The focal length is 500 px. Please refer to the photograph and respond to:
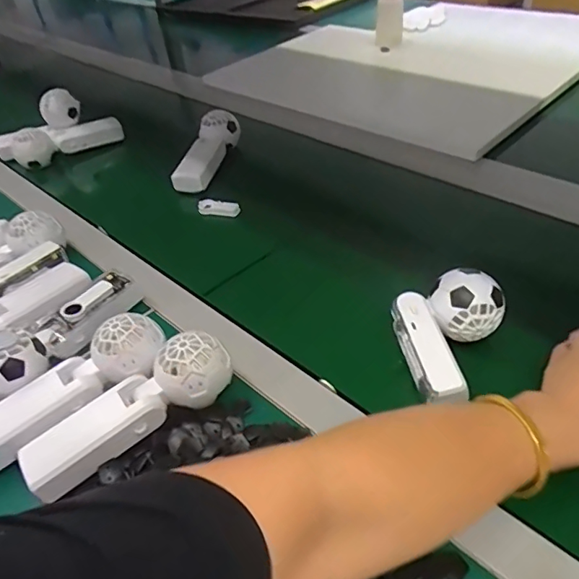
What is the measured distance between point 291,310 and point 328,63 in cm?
58.5

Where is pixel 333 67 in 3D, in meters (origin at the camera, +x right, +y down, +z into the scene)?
(0.099, -0.504, 1.138)

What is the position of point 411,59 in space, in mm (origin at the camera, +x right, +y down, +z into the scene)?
(253, -478, 1043)

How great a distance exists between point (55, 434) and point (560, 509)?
37.6cm

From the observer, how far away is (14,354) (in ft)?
1.39

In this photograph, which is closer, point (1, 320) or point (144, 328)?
point (144, 328)

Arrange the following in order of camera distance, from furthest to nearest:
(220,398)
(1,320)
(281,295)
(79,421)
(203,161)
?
(281,295) → (203,161) → (1,320) → (220,398) → (79,421)

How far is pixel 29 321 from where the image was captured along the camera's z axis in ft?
1.62

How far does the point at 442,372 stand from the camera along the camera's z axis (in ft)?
1.26

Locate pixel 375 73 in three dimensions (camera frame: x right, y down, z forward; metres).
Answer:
(0.189, -0.477, 1.107)

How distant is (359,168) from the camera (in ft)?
2.84

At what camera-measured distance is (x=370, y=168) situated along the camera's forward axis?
0.88 m

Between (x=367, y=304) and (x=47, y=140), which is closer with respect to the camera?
(x=47, y=140)

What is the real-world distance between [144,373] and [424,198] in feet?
2.21

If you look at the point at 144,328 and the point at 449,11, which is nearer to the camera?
the point at 144,328

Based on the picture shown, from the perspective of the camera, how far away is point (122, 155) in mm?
993

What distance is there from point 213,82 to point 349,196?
1.321ft

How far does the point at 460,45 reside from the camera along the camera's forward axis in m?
1.11

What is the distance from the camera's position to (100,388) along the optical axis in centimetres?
41.4

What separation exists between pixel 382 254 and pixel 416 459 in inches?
30.16

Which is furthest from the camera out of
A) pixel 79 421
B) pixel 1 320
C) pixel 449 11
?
pixel 449 11

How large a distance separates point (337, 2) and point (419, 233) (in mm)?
910

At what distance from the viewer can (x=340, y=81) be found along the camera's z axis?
3.813 feet
